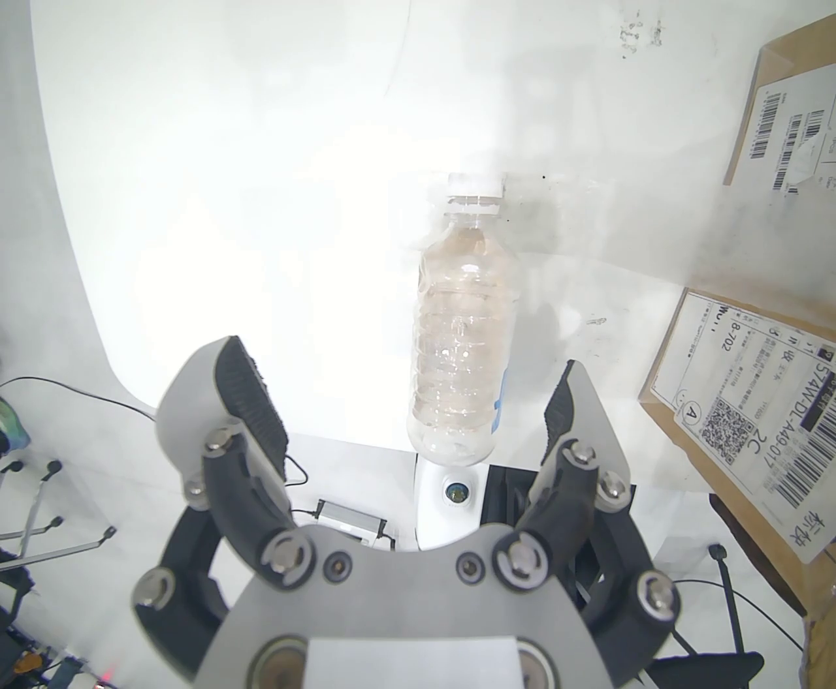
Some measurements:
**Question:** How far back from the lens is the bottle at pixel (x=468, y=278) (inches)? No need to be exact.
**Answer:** About 7 in

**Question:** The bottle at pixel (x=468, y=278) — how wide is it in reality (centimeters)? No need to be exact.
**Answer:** About 6 cm

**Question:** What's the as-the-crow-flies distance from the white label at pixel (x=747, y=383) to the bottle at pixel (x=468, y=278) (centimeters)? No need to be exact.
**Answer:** About 16 cm

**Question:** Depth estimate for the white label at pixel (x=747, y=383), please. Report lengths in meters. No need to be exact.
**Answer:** About 0.16 m

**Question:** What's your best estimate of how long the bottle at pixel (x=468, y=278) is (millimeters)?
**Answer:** About 174 mm

